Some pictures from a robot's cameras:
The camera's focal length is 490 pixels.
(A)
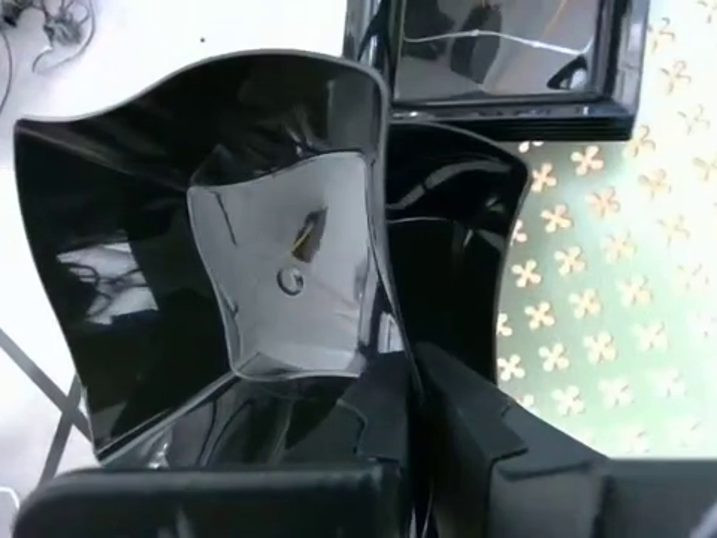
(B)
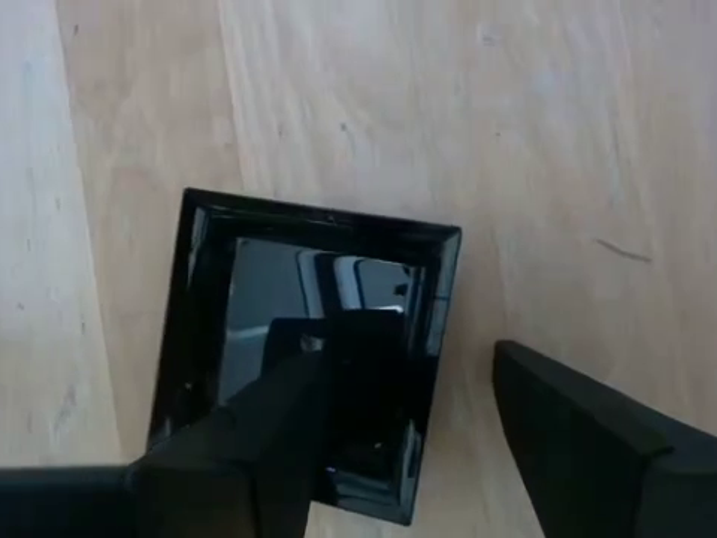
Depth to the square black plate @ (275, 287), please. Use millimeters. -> Its depth is about 109 mm.
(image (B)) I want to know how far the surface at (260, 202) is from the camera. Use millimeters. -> The camera is 110 mm from the surface at (260, 202).
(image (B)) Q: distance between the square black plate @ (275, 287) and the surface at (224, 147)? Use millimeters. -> I'd say 41 mm.
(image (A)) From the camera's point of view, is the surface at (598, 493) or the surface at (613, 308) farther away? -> The surface at (613, 308) is farther.
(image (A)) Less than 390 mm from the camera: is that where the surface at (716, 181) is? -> Yes
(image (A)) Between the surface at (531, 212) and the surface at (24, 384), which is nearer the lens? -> Closer: the surface at (531, 212)
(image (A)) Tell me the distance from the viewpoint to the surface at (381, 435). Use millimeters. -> I'd estimate 65 mm.
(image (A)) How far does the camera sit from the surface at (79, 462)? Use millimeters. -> About 1763 mm from the camera.
